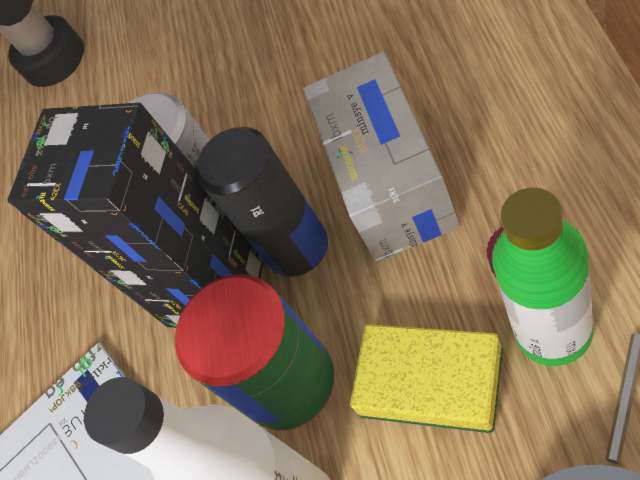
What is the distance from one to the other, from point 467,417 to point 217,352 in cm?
16.2

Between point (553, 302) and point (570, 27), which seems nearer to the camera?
point (553, 302)

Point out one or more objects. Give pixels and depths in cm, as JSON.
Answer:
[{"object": "box", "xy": [128, 206], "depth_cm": 46.2}, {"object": "can", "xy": [262, 200], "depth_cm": 52.8}]

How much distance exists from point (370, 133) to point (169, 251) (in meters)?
0.17

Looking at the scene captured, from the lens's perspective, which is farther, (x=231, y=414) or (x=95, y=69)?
(x=95, y=69)

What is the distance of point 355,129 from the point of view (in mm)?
577

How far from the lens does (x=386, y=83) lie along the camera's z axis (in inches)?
23.16

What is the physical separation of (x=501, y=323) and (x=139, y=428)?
0.964 ft

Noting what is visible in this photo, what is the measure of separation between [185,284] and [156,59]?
333 millimetres

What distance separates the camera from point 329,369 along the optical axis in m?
0.56

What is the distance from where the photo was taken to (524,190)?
16.18 inches

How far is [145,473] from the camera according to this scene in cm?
57.1

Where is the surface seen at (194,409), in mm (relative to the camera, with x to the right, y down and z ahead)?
(-64, 86, 403)

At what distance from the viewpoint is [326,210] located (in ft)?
2.11

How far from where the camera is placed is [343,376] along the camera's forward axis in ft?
1.87

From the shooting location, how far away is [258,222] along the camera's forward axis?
0.55 meters

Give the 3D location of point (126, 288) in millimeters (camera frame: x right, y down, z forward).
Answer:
(-139, 35, 571)

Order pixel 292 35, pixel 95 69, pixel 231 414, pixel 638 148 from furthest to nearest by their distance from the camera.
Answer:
pixel 95 69 → pixel 292 35 → pixel 638 148 → pixel 231 414
